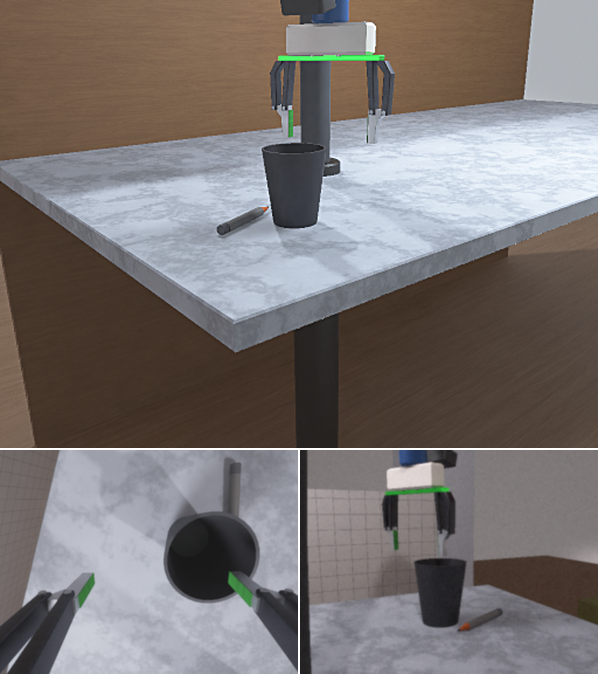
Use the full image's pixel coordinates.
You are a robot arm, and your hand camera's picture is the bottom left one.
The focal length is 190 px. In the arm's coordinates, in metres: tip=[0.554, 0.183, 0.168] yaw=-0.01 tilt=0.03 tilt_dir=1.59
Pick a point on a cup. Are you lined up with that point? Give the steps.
Cup: at (209, 555)
Spot straight below the gripper: (156, 545)
Offset right in the image ≈ 0.063 m
Offset up in the image ≈ -0.007 m
Image right, in the arm's axes = (cos(yaw), sin(yaw)) = (cos(-0.01), sin(-0.01)) = (1.000, -0.010)
Image up, in the arm's axes = (-sin(yaw), cos(yaw)) = (0.010, 1.000)
Move = offset right · image right + offset up · image up = 0.063 · (1.000, -0.010) + (-0.007) · (0.010, 1.000) = (0.063, -0.008) m
Target = tip + move = (0.554, 0.183) + (0.063, -0.008) = (0.617, 0.175) m
Distance to move = √(0.063² + (-0.008)²) = 0.064 m
Lined up (within 0.02 m)? 0.064 ≥ 0.02, so no
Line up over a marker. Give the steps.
Marker: at (234, 488)
Spot straight below the gripper: (156, 545)
Offset right in the image ≈ 0.092 m
Offset up in the image ≈ 0.072 m
Image right, in the arm's axes = (cos(yaw), sin(yaw)) = (cos(-0.01), sin(-0.01)) = (1.000, -0.010)
Image up, in the arm's axes = (-sin(yaw), cos(yaw)) = (0.010, 1.000)
Move = offset right · image right + offset up · image up = 0.092 · (1.000, -0.010) + 0.072 · (0.010, 1.000) = (0.093, 0.071) m
Target = tip + move = (0.554, 0.183) + (0.093, 0.071) = (0.647, 0.254) m
Distance to move = √(0.093² + 0.071²) = 0.117 m
Lined up already (within 0.02 m)? 0.117 ≥ 0.02, so no
